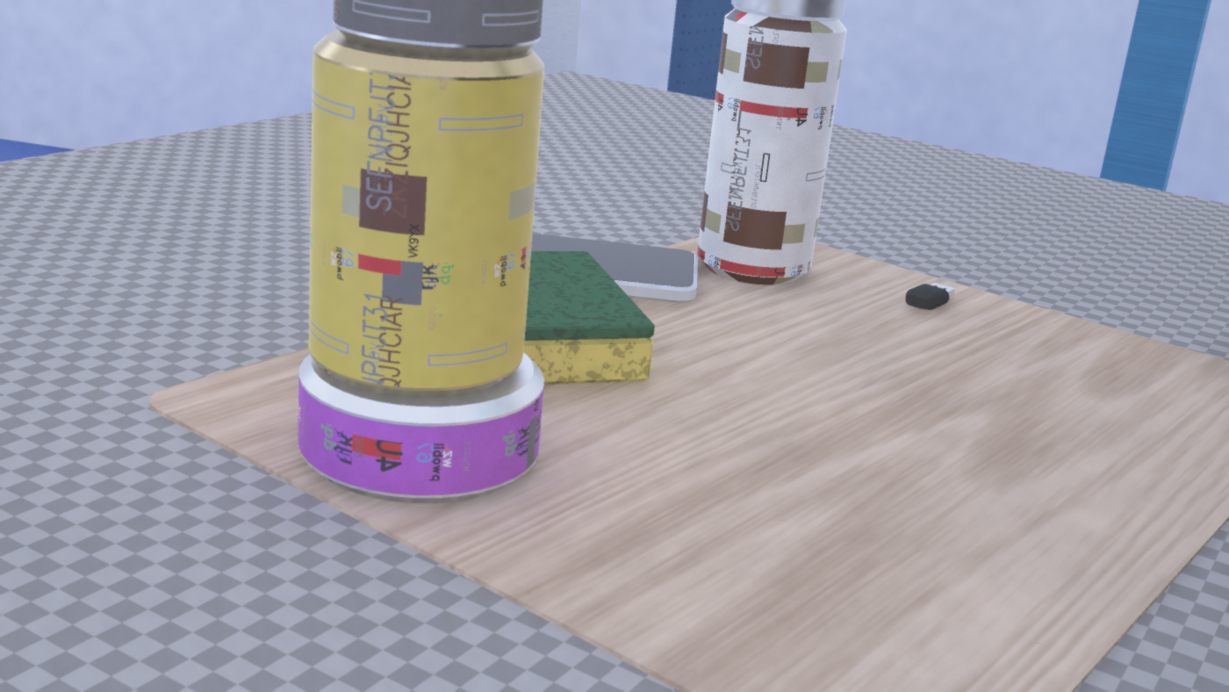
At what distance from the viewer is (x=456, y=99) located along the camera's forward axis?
41.4 cm

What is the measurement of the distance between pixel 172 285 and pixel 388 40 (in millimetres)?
271

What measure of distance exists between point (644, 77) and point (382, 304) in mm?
3005

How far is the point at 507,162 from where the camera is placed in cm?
43.2

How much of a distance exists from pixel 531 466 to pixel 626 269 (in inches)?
9.06

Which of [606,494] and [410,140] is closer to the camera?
[410,140]

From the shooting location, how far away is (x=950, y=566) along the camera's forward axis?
0.449m

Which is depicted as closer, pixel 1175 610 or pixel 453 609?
pixel 453 609

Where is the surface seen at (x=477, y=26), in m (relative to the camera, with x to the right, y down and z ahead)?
(-0.041, -0.096, 0.413)

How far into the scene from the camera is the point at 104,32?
142.69 inches

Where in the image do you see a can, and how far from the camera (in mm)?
(420,217), 425 mm

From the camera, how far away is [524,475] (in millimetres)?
483

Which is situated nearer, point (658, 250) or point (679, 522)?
point (679, 522)

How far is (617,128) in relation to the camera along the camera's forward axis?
3.491 feet

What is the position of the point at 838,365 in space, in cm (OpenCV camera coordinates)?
(10.0, 0.9, 61.4)

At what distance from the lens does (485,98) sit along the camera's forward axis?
1.371ft

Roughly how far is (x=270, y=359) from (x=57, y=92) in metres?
3.503

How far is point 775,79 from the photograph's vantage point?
673 mm
